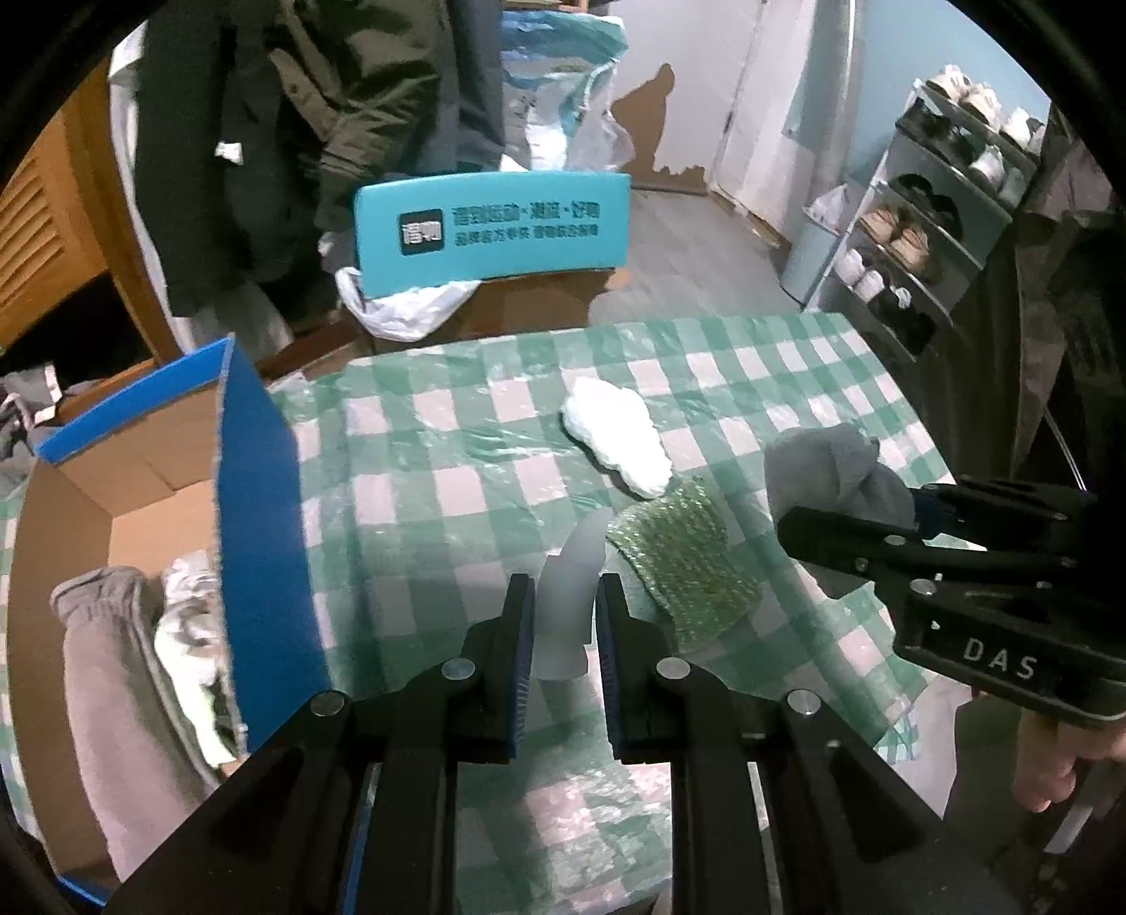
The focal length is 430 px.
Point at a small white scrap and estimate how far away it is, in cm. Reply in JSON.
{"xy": [607, 417], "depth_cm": 28.8}
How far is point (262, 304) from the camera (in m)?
0.606
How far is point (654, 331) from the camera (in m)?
0.367
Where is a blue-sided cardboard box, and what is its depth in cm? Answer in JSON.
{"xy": [435, 230], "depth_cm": 41.7}
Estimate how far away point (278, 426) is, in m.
0.240
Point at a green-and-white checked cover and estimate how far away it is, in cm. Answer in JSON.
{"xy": [443, 478], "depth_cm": 27.9}
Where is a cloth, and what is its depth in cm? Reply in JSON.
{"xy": [674, 538], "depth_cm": 28.0}
